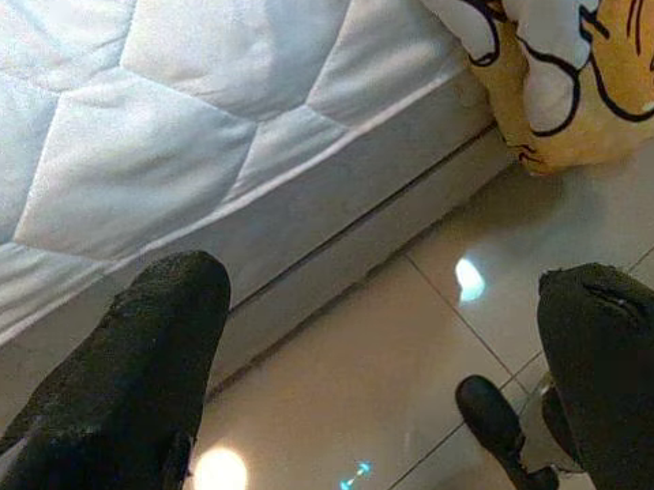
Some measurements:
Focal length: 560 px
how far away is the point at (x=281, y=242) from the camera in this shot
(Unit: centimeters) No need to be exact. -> around 48 cm
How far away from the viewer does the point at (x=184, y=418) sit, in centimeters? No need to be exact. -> around 8 cm
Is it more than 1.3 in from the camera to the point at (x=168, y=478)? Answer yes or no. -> yes
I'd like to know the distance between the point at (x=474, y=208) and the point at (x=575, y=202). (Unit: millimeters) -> around 166 mm
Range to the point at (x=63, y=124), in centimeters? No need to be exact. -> around 29 cm
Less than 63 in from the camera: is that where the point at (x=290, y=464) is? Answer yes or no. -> yes
